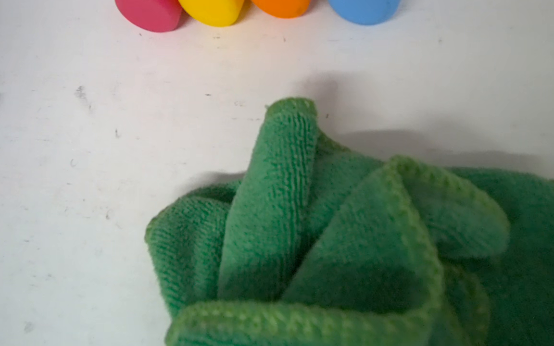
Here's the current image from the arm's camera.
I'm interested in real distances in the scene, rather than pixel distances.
The spot at pixel x=505, y=309 is how far from the spot at pixel x=294, y=207? Answer in a sentence.
The distance from the spot at pixel x=294, y=207 to the spot at pixel x=505, y=309 is 6 cm.

How far is the spot at pixel x=168, y=23 from where the picture was taken? Answer in a sentence.
Measured from the camera, the spot at pixel x=168, y=23 is 12 cm away.

Which is nearer to the camera, would you say: the spot at pixel x=113, y=142 or the spot at pixel x=294, y=207? Answer in a sentence.
Between the spot at pixel x=113, y=142 and the spot at pixel x=294, y=207, the lens is nearest to the spot at pixel x=294, y=207.

If you stretched a string from the spot at pixel x=389, y=7 straight to the spot at pixel x=189, y=248, how long would it be? Answer in a sentence.
The distance of the spot at pixel x=389, y=7 from the spot at pixel x=189, y=248 is about 9 cm.

Distance, the spot at pixel x=113, y=142 to the spot at pixel x=168, y=23? Reply in plain English.
Straight-line distance, the spot at pixel x=113, y=142 to the spot at pixel x=168, y=23: 5 cm.

As seen in the photo, which lies farther from the camera: the spot at pixel x=505, y=309 or the spot at pixel x=333, y=39? Answer in a sentence.
Of the spot at pixel x=505, y=309 and the spot at pixel x=333, y=39, the more distant from the viewpoint is the spot at pixel x=333, y=39.

Depth reading at the spot at pixel x=389, y=7? Answer in a sentence.
The spot at pixel x=389, y=7 sits 10 cm from the camera.

Checking: how far is the spot at pixel x=189, y=248 from my camera right now? Answer in a sentence.
The estimated depth of the spot at pixel x=189, y=248 from the camera is 9 cm.

